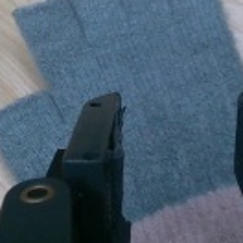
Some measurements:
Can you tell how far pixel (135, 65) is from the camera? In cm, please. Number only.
17.3
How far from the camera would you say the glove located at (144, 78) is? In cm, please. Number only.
17.1
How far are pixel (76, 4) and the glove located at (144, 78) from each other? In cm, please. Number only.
4.7
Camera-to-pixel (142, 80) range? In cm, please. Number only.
17.1
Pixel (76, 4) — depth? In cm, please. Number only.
18.1
